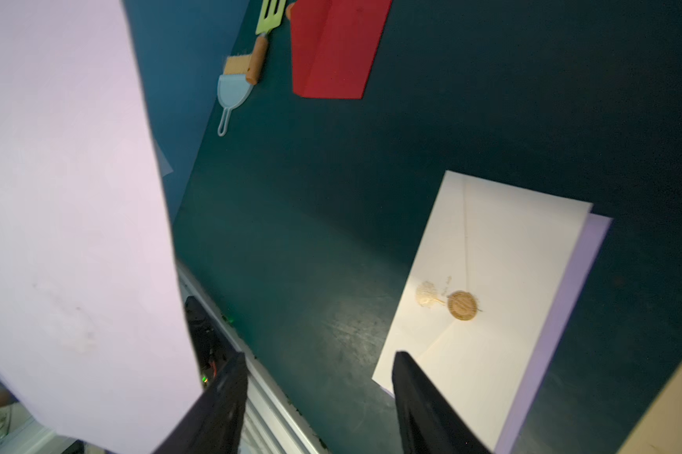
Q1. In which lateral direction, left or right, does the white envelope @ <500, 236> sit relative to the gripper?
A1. right

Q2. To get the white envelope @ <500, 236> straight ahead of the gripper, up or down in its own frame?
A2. down

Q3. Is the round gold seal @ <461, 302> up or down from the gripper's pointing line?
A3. down

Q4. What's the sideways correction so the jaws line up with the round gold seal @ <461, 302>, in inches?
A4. right by 5.5 in

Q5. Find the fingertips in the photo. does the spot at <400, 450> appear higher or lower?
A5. lower

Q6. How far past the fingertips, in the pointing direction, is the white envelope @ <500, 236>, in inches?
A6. 5.9 in

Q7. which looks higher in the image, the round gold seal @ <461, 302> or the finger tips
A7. the round gold seal @ <461, 302>

